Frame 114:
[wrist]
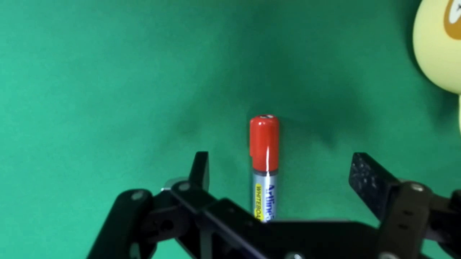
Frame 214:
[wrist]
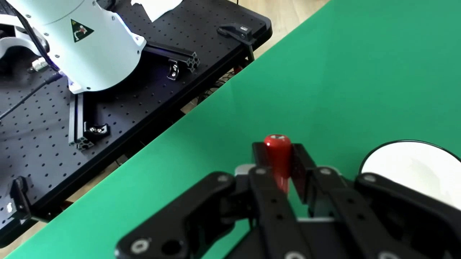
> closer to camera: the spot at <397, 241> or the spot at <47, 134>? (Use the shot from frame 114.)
The spot at <397, 241>
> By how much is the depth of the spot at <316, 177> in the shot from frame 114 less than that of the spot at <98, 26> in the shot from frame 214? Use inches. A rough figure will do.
11 inches
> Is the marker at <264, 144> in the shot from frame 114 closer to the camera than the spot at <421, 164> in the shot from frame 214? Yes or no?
Yes
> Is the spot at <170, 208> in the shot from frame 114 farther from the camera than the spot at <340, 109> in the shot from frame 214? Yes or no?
No
